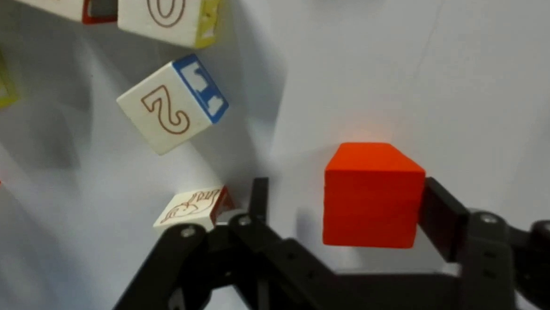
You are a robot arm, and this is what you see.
distance camera to the spot at (198, 123): 15 cm
distance camera to the spot at (335, 19): 15 cm
distance camera to the spot at (100, 193): 21 cm
distance camera to the spot at (472, 183): 17 cm
distance camera to the spot at (492, 155): 17 cm
distance camera to the spot at (104, 56): 17 cm
distance camera to the spot at (415, 116): 16 cm
straight-line distance the spot at (335, 19) to the spot at (104, 56): 11 cm
